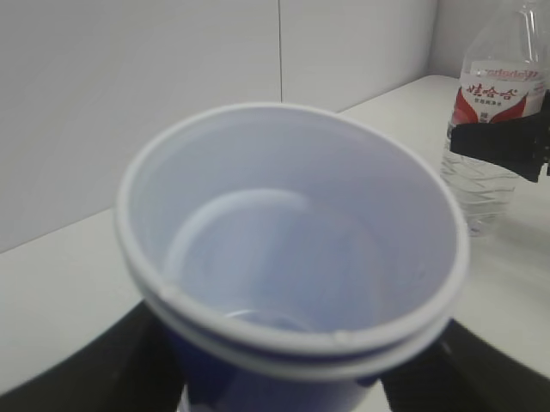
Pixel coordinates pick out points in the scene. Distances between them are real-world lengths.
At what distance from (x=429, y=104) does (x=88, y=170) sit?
524 millimetres

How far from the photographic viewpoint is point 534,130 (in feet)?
1.012

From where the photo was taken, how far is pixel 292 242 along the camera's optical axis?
14.2 cm

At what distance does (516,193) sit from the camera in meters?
0.472

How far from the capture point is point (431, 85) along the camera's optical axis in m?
0.758

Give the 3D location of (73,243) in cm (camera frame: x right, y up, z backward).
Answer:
(-19.4, -4.9, -41.0)

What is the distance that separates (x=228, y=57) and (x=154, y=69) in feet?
0.306

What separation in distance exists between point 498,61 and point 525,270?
0.596 feet

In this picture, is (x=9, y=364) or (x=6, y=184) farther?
(x=6, y=184)

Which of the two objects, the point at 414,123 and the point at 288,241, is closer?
the point at 288,241

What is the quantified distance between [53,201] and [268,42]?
302mm

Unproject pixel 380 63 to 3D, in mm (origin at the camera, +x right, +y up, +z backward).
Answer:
(173, 213, -698)

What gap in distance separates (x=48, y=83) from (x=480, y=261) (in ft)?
1.353

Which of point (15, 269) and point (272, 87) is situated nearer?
point (15, 269)

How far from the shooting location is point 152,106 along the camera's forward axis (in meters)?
0.447

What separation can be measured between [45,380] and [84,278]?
332mm

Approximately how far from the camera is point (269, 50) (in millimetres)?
525

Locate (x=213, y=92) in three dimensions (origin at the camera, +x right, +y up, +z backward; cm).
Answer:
(-7.1, 11.6, -49.2)

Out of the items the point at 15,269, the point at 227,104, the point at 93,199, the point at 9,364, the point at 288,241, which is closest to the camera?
the point at 288,241

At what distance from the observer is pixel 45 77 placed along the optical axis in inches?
14.41

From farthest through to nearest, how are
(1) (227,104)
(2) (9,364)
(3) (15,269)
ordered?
(1) (227,104)
(3) (15,269)
(2) (9,364)

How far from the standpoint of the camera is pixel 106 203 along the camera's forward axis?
0.457 m

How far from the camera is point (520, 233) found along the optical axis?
0.414 metres
